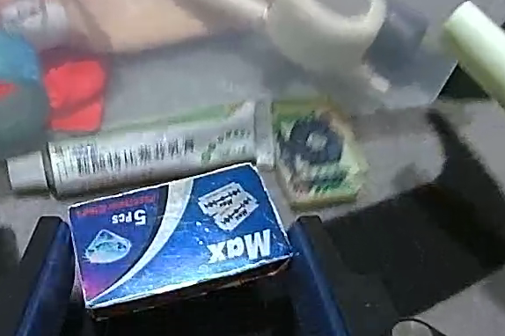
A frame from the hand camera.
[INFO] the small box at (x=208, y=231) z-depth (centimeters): 11.9
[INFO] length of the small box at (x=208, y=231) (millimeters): 47
